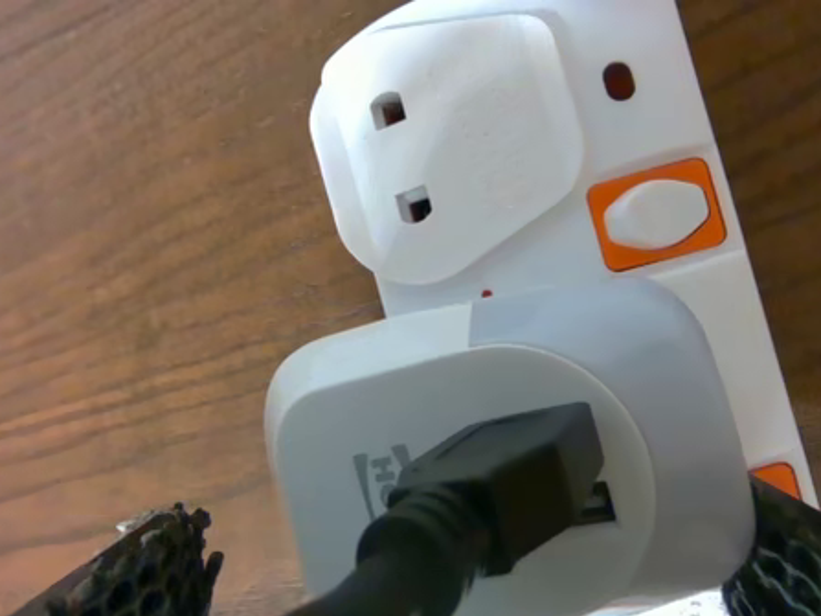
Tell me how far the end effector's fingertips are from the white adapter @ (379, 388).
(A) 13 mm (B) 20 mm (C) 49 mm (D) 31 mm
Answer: D
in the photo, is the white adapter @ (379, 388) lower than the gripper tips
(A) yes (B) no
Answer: B
